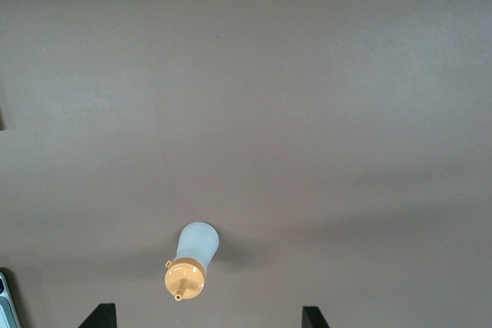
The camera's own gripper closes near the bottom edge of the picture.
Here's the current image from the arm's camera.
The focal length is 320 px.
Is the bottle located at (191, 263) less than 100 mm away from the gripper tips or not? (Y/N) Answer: N
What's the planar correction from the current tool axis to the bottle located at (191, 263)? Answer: 41 mm to the left, then 57 mm down
